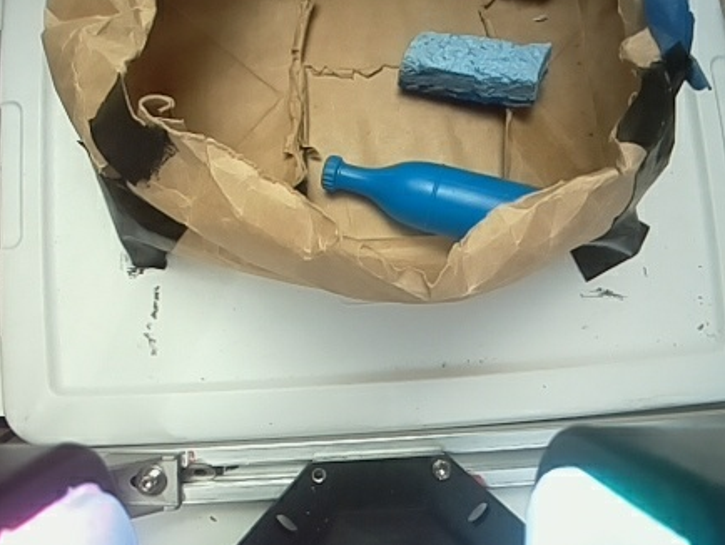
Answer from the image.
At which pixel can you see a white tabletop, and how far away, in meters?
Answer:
x=388, y=360, 0.295 metres
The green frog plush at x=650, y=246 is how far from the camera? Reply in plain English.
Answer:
I can't spot any green frog plush.
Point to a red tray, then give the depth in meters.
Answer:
I can't see the red tray here.
